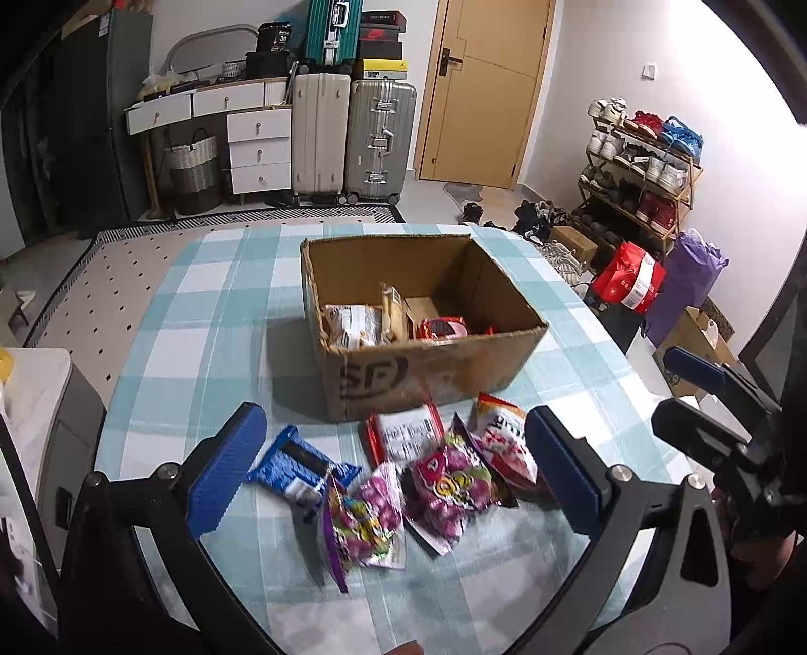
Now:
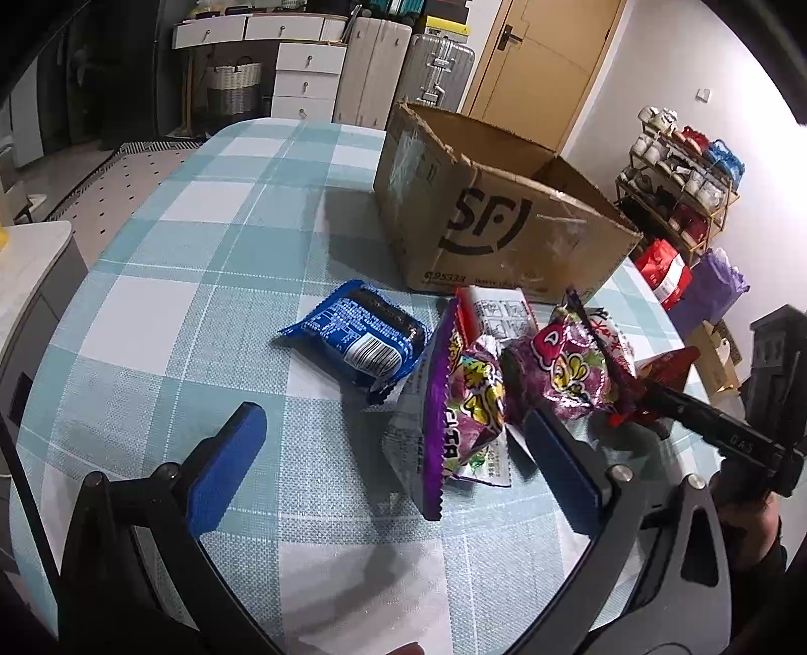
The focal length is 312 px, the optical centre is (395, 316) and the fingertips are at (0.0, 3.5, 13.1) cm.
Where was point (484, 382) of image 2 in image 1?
[363, 516]
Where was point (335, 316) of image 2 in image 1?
[274, 468]
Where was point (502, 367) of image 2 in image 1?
[402, 483]
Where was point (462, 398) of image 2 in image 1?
[348, 526]
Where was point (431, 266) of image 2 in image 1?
[343, 409]
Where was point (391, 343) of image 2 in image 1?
[311, 484]
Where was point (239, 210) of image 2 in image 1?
[201, 361]
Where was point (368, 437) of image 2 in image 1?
[309, 540]
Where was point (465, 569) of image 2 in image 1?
[386, 619]
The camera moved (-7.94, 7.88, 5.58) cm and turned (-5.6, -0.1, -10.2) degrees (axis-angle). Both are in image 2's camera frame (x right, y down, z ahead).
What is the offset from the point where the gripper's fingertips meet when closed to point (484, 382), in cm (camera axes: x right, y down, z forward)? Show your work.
Match in image 1: (363, 516)
Lens distortion: too large to triangulate
Depth by eye ≈ 12.7 cm
Right of the camera ≈ 3.8 cm
Down from the camera ≈ 2.8 cm
Offset = (right, down, depth) - fingertips = (3.8, 2.8, 12.7) - (0.0, 3.5, 13.1) = (3.8, -0.7, -0.4) cm
Between the fingers? maybe
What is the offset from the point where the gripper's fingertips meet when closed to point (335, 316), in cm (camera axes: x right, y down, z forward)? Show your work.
Match in image 1: (274, 468)
Lens distortion: too large to triangulate
Depth by eye ≈ 16.2 cm
Right of the camera = (x - centre x) × depth / focal length = (335 - 395) × 16.2 / 312 = -3.1 cm
Down from the camera = (y - centre y) × depth / focal length = (316 - 316) × 16.2 / 312 = 0.0 cm
Offset = (right, down, depth) - fingertips = (-3.1, 0.0, 16.2) - (0.0, 3.5, 13.1) = (-3.1, -3.5, 3.1) cm
Between the fingers? no
